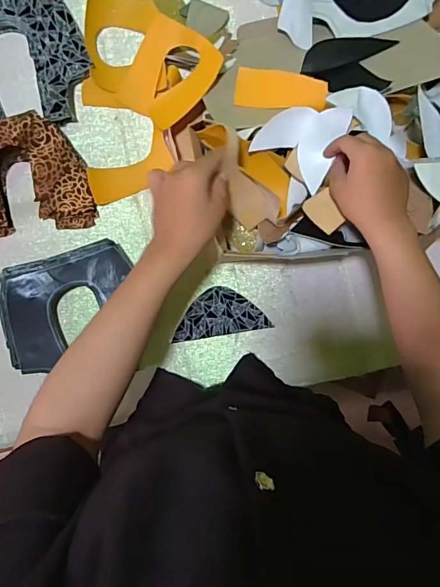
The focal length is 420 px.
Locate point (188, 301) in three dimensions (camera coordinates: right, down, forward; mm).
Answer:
(-43, 11, 581)

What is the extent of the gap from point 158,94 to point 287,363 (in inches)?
16.31

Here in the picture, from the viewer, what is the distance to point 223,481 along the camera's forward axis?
266 millimetres

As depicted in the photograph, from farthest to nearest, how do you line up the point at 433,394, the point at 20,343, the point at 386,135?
the point at 20,343 → the point at 386,135 → the point at 433,394

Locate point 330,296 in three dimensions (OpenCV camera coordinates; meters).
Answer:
(0.159, 0.004, 0.600)

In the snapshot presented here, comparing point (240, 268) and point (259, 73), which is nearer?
point (259, 73)

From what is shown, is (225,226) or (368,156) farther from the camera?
(225,226)

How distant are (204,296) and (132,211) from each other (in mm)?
155

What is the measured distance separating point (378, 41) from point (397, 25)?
0.051 meters

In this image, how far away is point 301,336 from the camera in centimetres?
59.7

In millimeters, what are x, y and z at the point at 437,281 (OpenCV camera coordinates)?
(212, -12, 406)

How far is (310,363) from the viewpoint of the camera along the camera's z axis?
0.592 m

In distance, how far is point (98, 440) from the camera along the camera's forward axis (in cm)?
37.8

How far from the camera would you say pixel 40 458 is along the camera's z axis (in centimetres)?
32.6

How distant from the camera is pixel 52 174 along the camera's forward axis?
1.795 feet

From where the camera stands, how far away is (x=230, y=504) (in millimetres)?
251

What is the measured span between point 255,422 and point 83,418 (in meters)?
0.149

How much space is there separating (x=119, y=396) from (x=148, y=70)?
0.436 m

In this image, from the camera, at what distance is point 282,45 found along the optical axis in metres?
0.575

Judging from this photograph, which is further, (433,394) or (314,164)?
(314,164)

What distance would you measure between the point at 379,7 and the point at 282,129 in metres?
0.253

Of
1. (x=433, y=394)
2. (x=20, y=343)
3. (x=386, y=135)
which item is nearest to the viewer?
(x=433, y=394)

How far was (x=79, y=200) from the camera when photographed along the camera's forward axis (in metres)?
0.554
